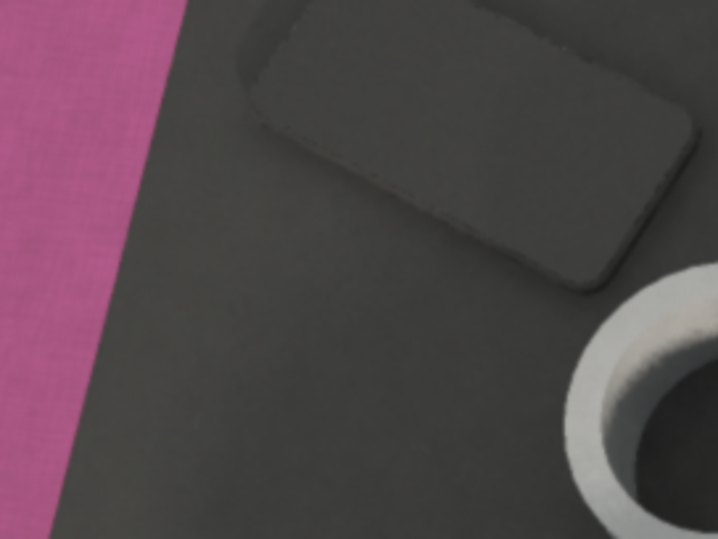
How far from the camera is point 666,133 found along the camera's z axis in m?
1.02

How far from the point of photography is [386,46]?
1061 millimetres

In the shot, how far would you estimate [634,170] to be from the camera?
3.330ft

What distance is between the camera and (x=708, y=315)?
37.75 inches

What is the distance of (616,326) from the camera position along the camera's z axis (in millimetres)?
952
